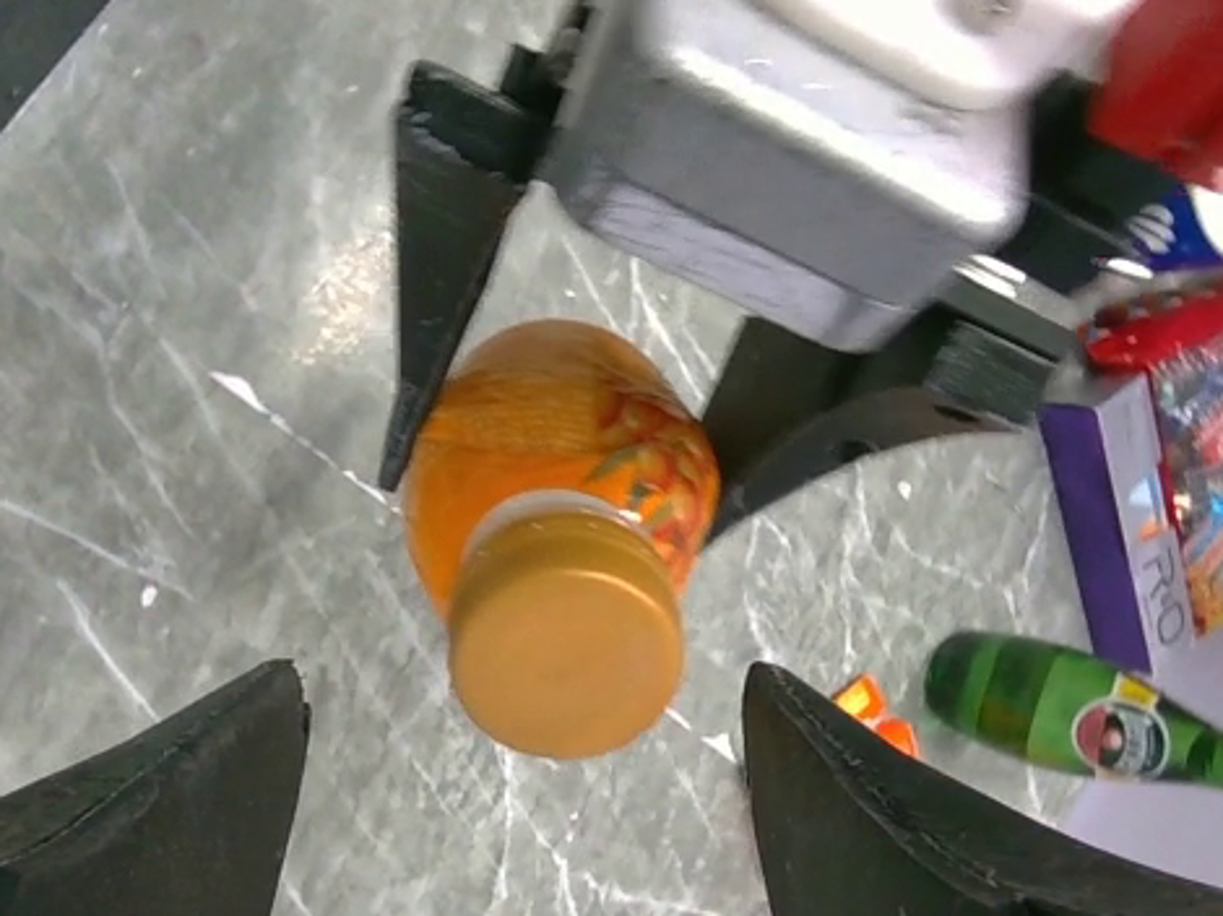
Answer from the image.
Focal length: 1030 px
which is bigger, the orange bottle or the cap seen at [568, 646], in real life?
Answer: The orange bottle.
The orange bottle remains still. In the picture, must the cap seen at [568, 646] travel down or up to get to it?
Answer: Up.
